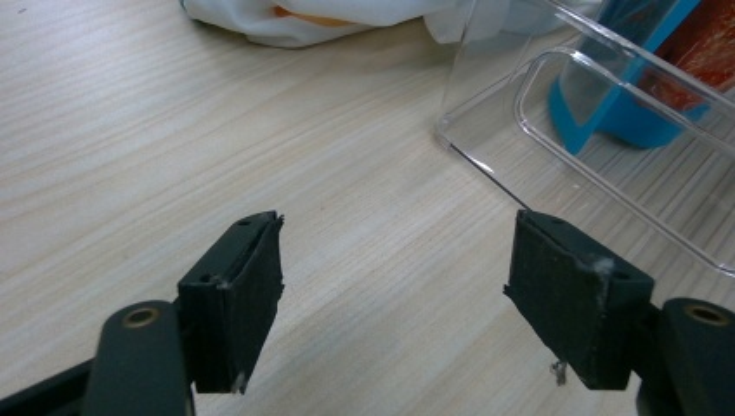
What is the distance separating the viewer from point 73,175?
0.507 feet

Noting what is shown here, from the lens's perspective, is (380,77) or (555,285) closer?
(555,285)

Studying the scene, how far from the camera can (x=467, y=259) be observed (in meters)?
0.149

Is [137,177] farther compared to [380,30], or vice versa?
[380,30]

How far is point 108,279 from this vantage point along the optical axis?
13.2 centimetres

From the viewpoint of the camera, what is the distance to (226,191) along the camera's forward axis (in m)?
0.157

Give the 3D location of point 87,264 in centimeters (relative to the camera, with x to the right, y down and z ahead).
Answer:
(-10.1, 2.0, 13.5)

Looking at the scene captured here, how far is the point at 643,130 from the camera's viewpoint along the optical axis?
18.1 cm

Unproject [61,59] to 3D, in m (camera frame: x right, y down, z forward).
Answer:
(-0.158, -0.077, 0.192)

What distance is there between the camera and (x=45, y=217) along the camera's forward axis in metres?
0.143

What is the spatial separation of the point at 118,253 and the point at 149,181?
34mm

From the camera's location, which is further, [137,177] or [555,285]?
[137,177]

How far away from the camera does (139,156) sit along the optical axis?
16.3cm

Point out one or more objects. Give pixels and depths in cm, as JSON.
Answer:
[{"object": "tray wall", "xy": [486, 104], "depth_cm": 19.8}]

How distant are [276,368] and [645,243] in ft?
0.514

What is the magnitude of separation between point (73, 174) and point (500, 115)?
0.197 meters

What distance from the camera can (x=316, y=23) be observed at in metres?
0.201

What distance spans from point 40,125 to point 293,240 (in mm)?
130
